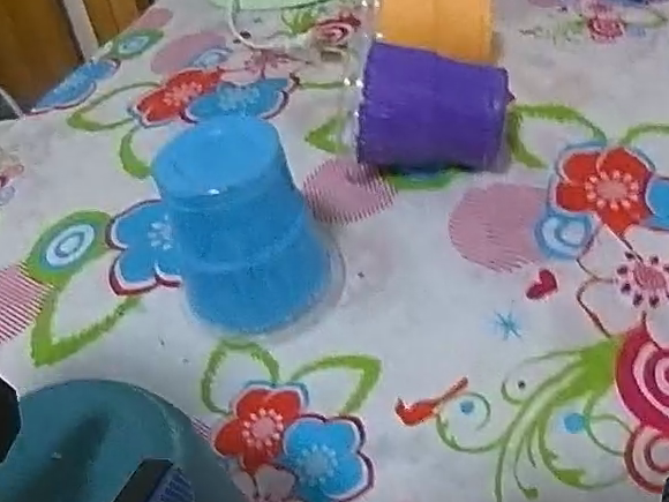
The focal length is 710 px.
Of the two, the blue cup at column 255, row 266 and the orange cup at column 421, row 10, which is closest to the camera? the blue cup
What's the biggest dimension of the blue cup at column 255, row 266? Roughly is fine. 9 centimetres
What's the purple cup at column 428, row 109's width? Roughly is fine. 7 centimetres
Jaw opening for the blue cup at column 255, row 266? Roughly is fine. 6 centimetres
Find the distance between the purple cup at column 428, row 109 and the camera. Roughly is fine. 33 centimetres
